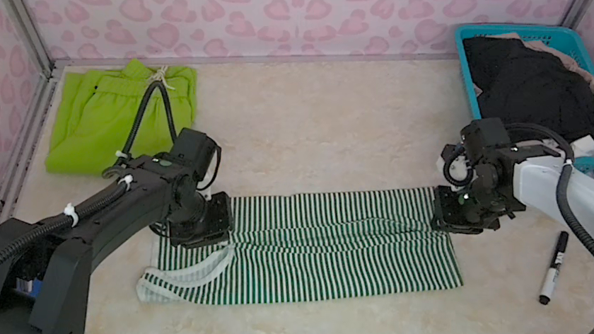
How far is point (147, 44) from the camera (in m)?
1.24
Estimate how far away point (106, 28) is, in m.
1.20
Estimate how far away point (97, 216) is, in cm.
54.2
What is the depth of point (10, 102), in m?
1.14
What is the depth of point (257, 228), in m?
0.94
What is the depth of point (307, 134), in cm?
109.8
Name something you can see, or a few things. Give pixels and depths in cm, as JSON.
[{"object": "teal plastic laundry basket", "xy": [568, 43], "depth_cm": 113.2}, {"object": "pink garment in basket", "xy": [537, 44], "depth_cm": 114.6}, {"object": "black garment in basket", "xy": [582, 115], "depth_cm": 99.3}]
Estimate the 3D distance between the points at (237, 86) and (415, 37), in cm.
43.0
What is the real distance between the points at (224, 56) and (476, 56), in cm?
56.3
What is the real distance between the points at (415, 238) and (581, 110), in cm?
40.3
